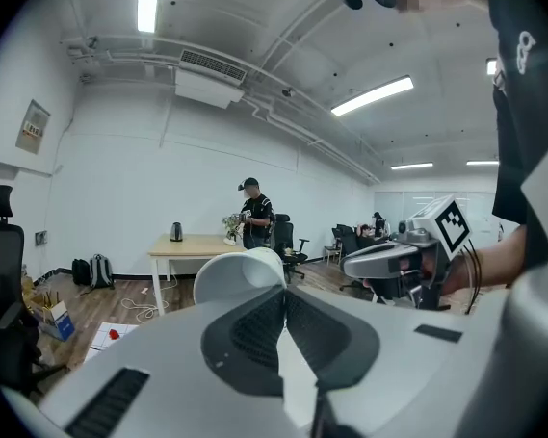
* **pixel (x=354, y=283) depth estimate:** 235 cm
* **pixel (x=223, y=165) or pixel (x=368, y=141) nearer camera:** pixel (x=223, y=165)
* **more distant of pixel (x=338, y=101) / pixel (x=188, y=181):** pixel (x=338, y=101)
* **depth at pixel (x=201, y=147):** 210 cm
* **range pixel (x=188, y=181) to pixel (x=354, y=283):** 336 cm
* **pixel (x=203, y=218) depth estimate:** 223 cm
